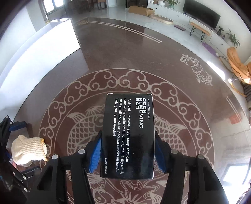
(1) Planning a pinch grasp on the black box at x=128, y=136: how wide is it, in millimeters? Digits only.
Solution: 58
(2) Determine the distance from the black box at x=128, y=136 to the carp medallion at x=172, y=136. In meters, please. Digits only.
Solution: 0.076
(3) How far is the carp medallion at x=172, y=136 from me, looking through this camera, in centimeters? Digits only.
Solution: 13.1
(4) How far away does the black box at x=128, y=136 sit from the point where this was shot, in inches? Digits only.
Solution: 4.0
